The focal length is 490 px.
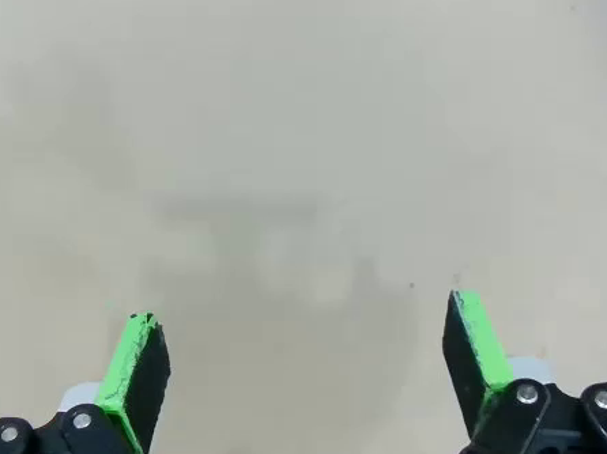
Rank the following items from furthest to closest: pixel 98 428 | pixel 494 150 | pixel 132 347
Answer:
pixel 494 150 > pixel 132 347 > pixel 98 428

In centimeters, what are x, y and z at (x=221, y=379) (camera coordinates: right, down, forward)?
(-4.1, 7.9, 24.3)

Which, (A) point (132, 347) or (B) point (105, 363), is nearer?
(A) point (132, 347)

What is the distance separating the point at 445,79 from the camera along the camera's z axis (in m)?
0.270

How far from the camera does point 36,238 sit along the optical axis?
0.230 metres

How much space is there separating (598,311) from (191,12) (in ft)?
1.015

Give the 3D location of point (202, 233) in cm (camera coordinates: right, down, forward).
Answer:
(-5.1, 0.3, 24.5)

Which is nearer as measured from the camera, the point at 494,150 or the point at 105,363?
the point at 105,363

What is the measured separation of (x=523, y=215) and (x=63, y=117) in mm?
265

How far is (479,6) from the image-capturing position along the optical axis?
0.911ft

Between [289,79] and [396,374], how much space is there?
0.553ft

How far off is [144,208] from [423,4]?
7.87 inches

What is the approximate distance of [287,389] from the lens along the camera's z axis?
0.248 metres

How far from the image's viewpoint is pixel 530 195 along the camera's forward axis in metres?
0.276

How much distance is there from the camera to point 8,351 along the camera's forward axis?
0.225 meters

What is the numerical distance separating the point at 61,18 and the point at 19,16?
0.091 feet

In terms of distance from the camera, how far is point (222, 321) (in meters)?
0.244

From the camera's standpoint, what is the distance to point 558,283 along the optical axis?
27.6 centimetres

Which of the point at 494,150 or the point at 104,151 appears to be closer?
the point at 104,151

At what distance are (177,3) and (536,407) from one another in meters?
0.254

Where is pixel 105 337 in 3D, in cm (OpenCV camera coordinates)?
(-10.0, 5.8, 23.4)

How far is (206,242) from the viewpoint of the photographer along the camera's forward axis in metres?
0.245

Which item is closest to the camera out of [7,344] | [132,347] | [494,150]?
[132,347]
